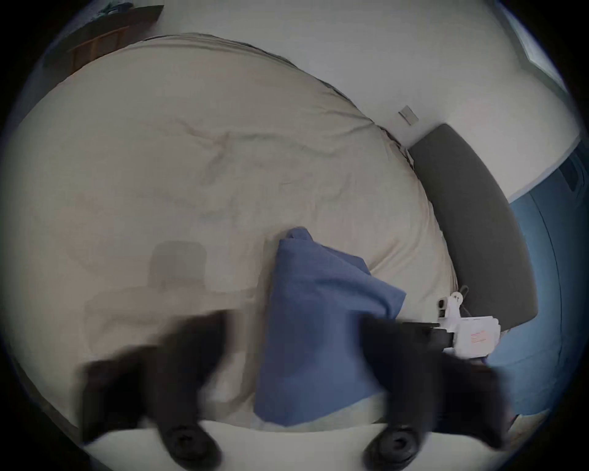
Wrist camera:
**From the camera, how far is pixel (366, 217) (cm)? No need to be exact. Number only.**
33

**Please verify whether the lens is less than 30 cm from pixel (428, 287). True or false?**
false

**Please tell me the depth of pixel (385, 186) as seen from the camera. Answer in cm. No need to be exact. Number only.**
48

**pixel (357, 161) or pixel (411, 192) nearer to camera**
pixel (357, 161)

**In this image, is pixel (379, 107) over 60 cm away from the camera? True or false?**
true

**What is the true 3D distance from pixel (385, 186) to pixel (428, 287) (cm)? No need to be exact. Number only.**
33

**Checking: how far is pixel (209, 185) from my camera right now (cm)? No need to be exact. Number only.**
18

